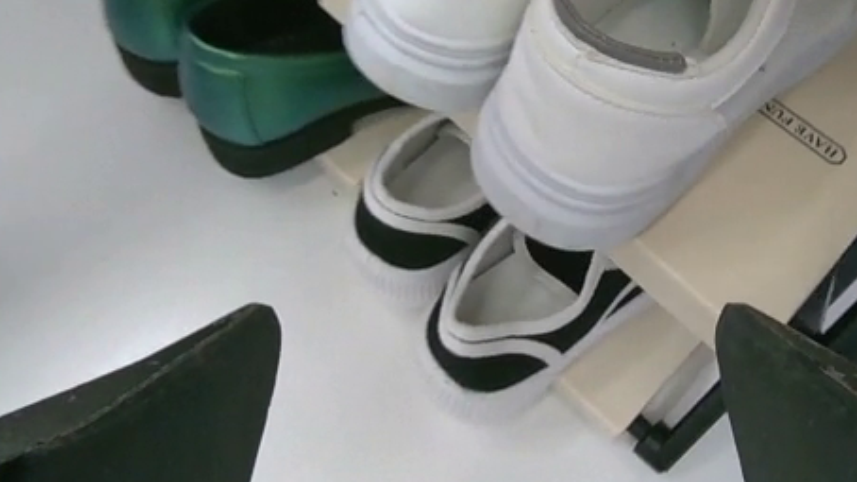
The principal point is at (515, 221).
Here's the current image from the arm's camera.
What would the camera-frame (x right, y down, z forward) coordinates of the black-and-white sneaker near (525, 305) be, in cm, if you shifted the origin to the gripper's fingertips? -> [0.9, 2.3, 23.8]
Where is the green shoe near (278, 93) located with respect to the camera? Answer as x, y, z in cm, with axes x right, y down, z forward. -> [-13.7, -7.4, 42.7]
